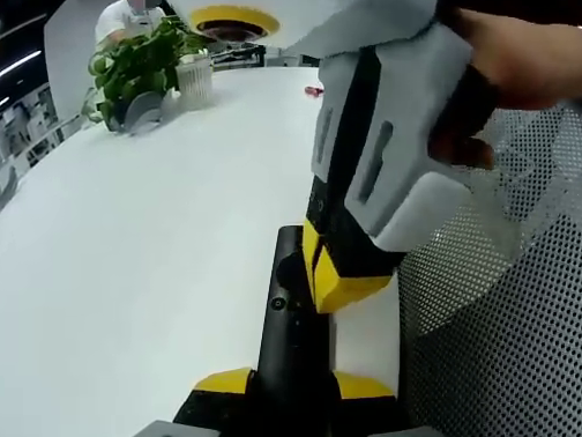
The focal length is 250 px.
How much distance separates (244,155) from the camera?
311mm

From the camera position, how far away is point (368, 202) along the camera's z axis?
7.4 cm

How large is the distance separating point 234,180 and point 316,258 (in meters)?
0.170

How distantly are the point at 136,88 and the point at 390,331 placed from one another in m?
0.646

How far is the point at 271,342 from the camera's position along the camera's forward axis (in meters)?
0.107

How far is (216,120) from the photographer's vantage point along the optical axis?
436mm

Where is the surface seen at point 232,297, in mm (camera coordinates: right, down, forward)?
(-39, 52, 155)

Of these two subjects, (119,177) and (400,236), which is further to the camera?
(119,177)

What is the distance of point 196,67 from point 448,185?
1.910ft

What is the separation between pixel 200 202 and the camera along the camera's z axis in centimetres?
23.5

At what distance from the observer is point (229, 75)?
3.322 feet

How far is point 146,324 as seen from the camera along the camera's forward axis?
13.6 centimetres

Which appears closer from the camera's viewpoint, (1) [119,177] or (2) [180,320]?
(2) [180,320]

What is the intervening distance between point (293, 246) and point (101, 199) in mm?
284

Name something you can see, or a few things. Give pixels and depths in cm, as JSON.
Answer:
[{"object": "round white worktop", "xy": [120, 288], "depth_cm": 15.7}, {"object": "slim black plastic remote control", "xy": [289, 346], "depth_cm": 10.3}, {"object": "white ribbed cup", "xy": [195, 78], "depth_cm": 47.1}, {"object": "leafy green potted plant", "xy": [137, 68], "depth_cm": 41.8}]

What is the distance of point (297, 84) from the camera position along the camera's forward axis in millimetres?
712

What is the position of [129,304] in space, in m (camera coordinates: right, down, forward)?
(-0.122, 0.061, 0.146)

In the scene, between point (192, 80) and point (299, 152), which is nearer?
point (299, 152)
